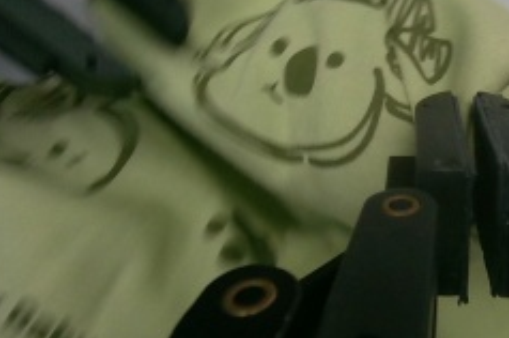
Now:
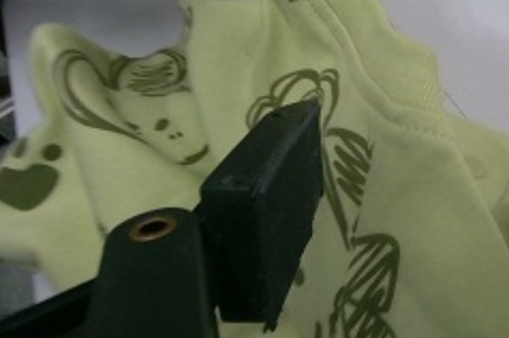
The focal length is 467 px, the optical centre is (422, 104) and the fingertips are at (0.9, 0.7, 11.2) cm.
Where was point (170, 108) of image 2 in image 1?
[62, 130]
